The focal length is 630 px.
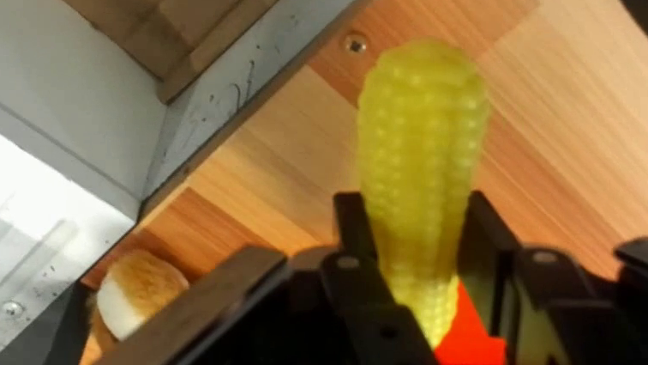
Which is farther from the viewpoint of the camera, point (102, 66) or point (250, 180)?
point (102, 66)

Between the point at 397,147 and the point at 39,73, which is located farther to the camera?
the point at 39,73

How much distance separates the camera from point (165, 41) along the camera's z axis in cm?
28.3

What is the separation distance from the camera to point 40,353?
218 millimetres

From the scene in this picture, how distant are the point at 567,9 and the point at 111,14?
192mm

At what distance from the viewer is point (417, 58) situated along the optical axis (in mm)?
138

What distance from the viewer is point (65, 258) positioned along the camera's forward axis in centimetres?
23.2

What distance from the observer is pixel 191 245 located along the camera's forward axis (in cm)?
22.8

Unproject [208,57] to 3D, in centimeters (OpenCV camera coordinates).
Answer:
(-5.1, -5.5, 27.6)

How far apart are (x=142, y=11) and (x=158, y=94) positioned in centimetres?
3.8

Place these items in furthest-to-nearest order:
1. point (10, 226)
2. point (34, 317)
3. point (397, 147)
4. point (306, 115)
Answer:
point (34, 317), point (10, 226), point (306, 115), point (397, 147)

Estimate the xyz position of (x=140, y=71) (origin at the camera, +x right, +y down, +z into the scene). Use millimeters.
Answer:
(-86, -52, 290)

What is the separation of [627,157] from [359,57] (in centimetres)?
9.7

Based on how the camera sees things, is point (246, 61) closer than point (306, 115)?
No

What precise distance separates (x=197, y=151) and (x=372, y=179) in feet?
0.29

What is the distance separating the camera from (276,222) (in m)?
0.22

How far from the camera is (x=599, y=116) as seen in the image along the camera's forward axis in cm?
20.1

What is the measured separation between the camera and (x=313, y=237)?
0.23 m

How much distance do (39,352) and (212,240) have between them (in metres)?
0.07

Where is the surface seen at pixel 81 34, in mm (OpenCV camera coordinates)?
(-106, -64, 270)

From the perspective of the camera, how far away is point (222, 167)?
0.687 ft

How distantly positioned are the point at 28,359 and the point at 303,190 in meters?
0.12

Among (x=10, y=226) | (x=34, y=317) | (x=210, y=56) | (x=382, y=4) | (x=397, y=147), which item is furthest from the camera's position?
(x=210, y=56)
